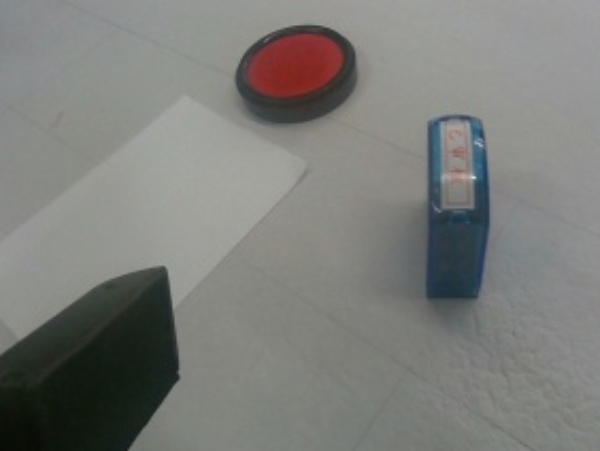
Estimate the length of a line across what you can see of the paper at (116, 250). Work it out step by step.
Real size ≈ 14.8 cm
Edges: (14, 332), (257, 138)
Size in pixels = √((257 − 14)² + (332 − 138)²) = 311 px
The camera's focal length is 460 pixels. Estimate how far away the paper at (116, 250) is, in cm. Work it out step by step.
Depth = focal length × real size ÷ size in pixels = 460 × 14.8 ÷ 311 = 21.9 cm
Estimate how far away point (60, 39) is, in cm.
32.8
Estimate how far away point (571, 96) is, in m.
0.235
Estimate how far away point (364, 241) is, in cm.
20.9
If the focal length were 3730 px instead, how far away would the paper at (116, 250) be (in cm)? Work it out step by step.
Depth = focal length × real size ÷ size in pixels = 3730 × 14.8 ÷ 311 = 177.5 cm
